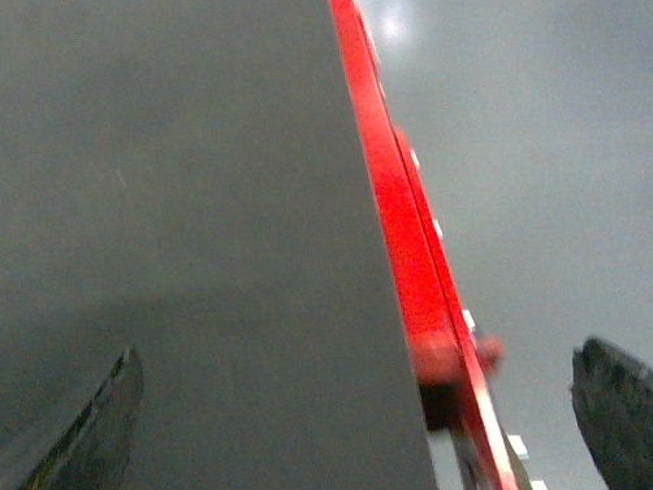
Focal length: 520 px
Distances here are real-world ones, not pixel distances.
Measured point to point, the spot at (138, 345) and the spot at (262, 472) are 0.117 meters apart.
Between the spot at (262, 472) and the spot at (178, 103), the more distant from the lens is the spot at (178, 103).
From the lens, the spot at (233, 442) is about 0.277 meters away.
